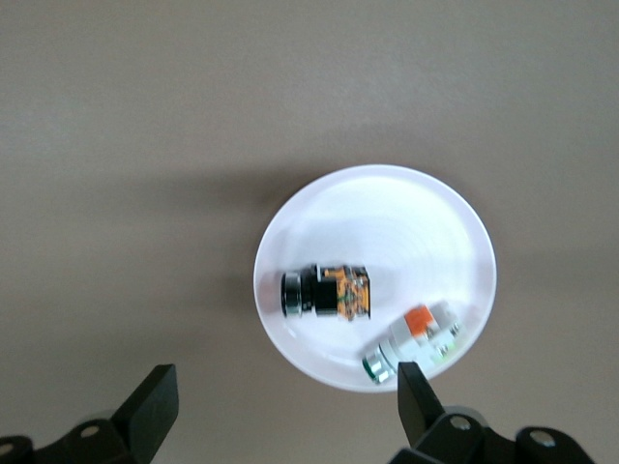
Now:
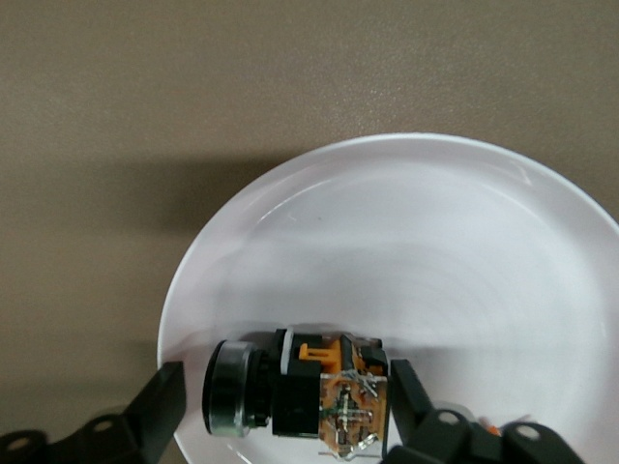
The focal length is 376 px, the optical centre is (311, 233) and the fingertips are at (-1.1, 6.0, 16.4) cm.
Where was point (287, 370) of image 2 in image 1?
[320, 279]
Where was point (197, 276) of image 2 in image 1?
[269, 242]
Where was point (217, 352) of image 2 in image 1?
[284, 278]
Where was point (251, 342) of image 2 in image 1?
[300, 272]
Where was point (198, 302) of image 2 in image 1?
[270, 254]
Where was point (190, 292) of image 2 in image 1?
[266, 250]
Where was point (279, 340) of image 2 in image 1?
[314, 267]
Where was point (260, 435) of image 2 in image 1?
[308, 317]
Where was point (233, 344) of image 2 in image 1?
[291, 274]
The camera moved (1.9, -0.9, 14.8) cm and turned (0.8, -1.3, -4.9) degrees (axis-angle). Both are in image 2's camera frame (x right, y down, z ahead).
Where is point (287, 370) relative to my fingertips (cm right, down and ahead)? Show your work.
Match in image 1: (320, 279)
Lens distortion: small
Corrected for the turn = (320, 279) rotated by (-0.8, 1.3, 4.9) degrees = (324, 285)
Disparity in y = 285 - 370 = -85 px
Pixels from centre = 285 - 233 = 52 px
Depth = (focal length * move down - pixels from centre * move ahead) / disparity = (376 * (-0.9) - 52 * 14.8) / (-85) = (-338.4 - 769.6) / (-85) = -1108 / (-85) = 13.0 cm
Right of the camera = (x - centre x) * depth / focal length = (287 - 311) * 13.0 / 376 = -0.8 cm
Down from the camera = (y - centre y) * depth / focal length = (370 - 233) * 13.0 / 376 = 4.7 cm
Offset = (right, down, depth) - fingertips = (-0.8, 4.7, 13.0) - (-1.1, 6.0, 16.4) = (0.3, -1.3, -3.4) cm
Between the fingers? maybe
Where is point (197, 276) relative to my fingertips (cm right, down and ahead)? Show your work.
Match in image 1: (269, 242)
Lens distortion: small
Corrected for the turn = (269, 242) rotated by (-0.8, 1.3, 4.9) degrees = (277, 244)
Disparity in x = 277 - 197 = 80 px
Pixels from centre = 277 - 311 = -34 px
Depth = (focal length * move right - pixels from centre * move ahead) / disparity = (376 * 1.9 - (-34) * 14.8) / 80 = (714.4 - (-503.2)) / 80 = 1217.6 / 80 = 15.2 cm
Right of the camera = (x - centre x) * depth / focal length = (197 - 311) * 15.2 / 376 = -4.6 cm
Down from the camera = (y - centre y) * depth / focal length = (276 - 233) * 15.2 / 376 = 1.7 cm
Offset = (right, down, depth) - fingertips = (-4.6, 1.7, 15.2) - (-1.1, 6.0, 16.4) = (-3.5, -4.3, -1.2) cm
Between the fingers? no
